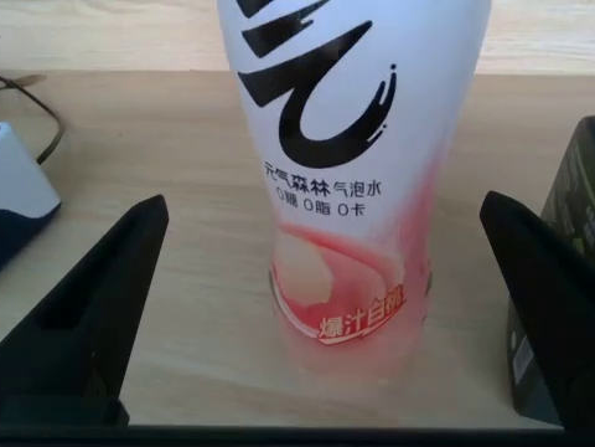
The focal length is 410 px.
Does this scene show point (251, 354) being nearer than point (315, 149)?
No

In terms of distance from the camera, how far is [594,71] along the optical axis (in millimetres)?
383

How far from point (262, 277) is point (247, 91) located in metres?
0.15

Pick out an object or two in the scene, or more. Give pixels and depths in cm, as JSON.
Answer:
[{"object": "bottle", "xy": [348, 186], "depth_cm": 10.4}]

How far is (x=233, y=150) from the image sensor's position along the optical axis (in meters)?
0.34

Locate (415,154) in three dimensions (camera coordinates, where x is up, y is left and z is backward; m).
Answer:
(0.017, -0.029, -0.100)

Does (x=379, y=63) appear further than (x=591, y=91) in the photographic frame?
No

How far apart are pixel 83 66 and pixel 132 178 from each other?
315mm

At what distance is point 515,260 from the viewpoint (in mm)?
105

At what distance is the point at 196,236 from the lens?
0.26m

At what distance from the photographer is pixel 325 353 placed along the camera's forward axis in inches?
7.49

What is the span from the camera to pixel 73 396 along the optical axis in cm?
7.0

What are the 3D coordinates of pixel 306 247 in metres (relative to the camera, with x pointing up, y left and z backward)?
(-0.008, -0.003, -0.127)

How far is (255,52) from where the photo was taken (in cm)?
8.6

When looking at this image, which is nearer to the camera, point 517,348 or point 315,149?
point 315,149

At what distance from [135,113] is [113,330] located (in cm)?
37.9

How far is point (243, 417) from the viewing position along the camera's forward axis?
170 mm

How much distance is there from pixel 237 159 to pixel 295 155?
23.5 cm
